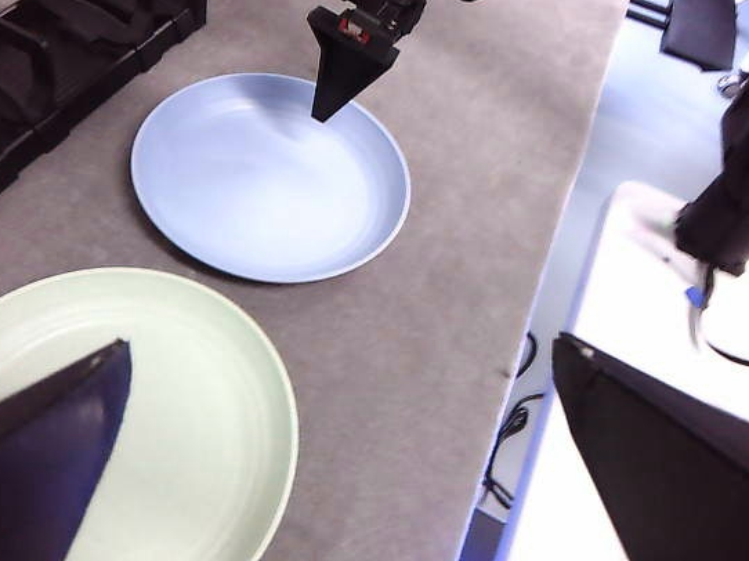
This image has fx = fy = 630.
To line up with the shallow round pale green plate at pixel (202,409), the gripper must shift left.
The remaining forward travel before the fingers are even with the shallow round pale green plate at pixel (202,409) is 18.1 centimeters.
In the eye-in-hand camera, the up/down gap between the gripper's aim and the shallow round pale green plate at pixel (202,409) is 14.7 centimeters down.
